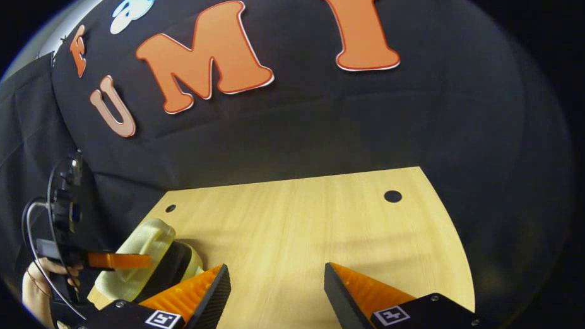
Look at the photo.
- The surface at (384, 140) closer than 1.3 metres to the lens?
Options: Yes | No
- Yes
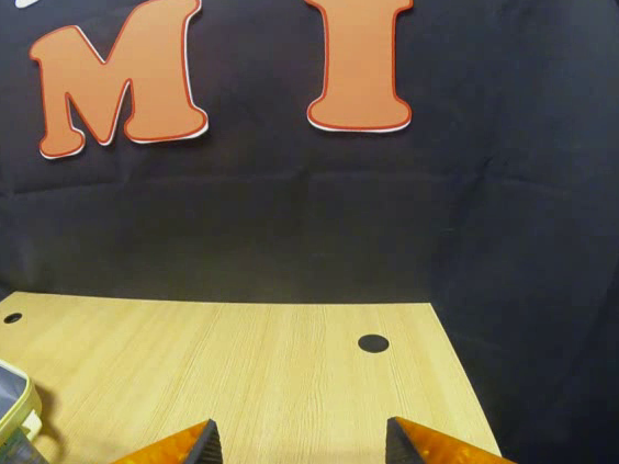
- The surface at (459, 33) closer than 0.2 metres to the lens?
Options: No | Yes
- No
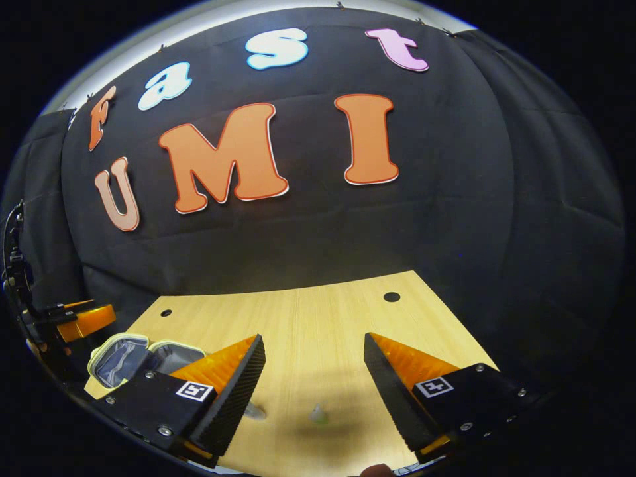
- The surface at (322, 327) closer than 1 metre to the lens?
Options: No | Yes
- Yes
